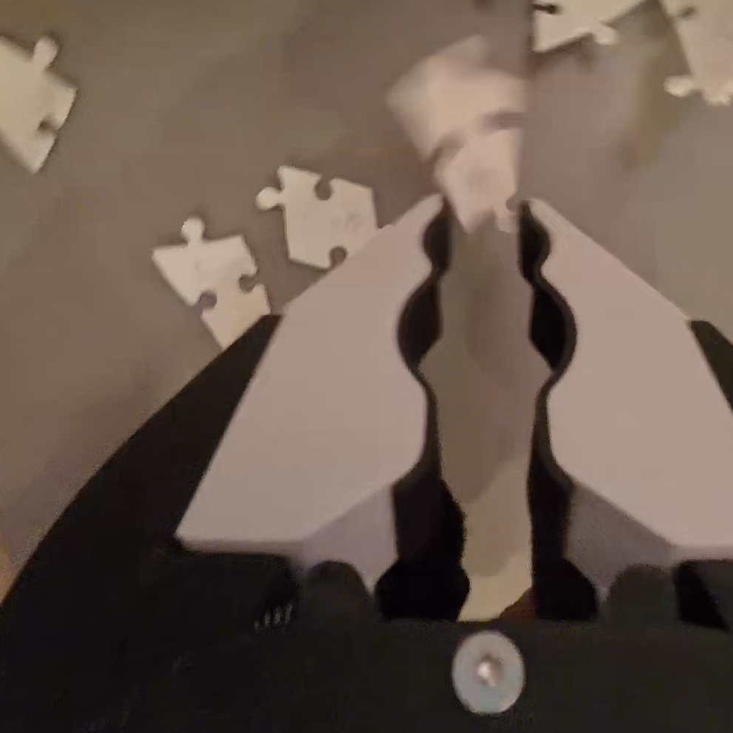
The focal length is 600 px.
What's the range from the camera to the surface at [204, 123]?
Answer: 7.2 inches
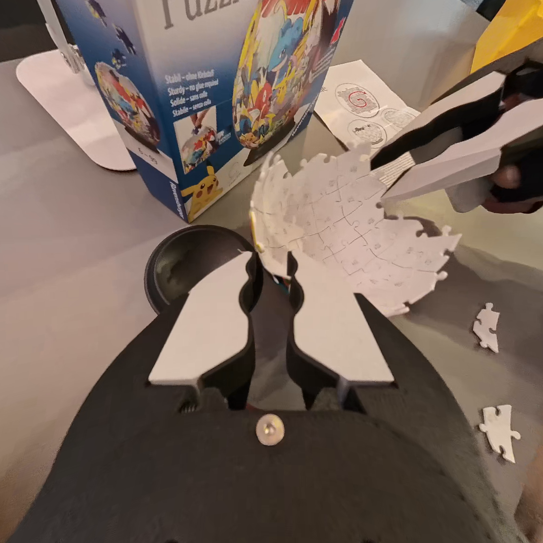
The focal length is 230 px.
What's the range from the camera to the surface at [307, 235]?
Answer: 7.1 inches
